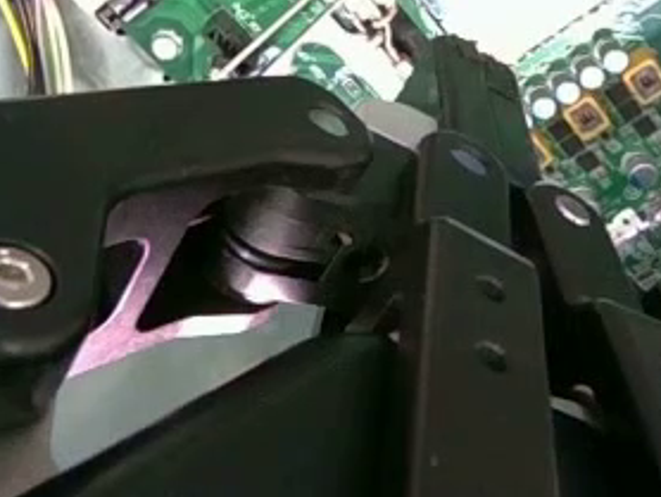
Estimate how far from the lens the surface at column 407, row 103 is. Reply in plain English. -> Maybe 0.153 meters.
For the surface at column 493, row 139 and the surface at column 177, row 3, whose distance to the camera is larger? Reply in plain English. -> My answer is the surface at column 177, row 3.
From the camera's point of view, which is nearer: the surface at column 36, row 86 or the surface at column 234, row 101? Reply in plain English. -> The surface at column 234, row 101 is the nearer one.
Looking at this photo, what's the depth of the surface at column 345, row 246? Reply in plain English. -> Maybe 0.115 meters.
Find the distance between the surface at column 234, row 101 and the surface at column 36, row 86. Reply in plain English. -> Somewhere around 0.148 meters.
